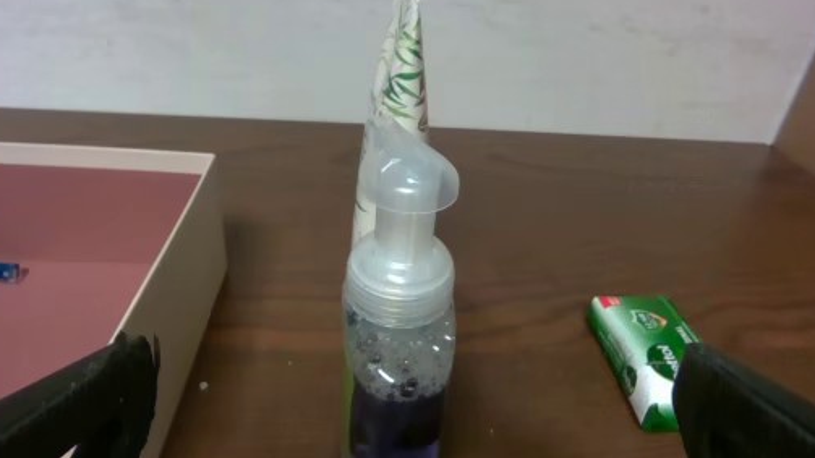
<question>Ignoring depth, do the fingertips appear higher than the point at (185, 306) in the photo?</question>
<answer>no</answer>
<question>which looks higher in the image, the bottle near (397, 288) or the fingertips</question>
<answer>the bottle near (397, 288)</answer>
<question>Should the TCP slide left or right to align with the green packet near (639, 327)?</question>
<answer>right</answer>
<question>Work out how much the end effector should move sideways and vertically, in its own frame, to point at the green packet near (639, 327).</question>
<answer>right 5.4 inches, down 5.4 inches</answer>
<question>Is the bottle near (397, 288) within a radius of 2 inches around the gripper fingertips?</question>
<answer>no</answer>
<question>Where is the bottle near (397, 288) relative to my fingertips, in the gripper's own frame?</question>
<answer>left 0.2 inches, down 1.4 inches, forward 3.2 inches</answer>
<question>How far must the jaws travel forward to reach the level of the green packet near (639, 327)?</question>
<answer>7.3 inches</answer>
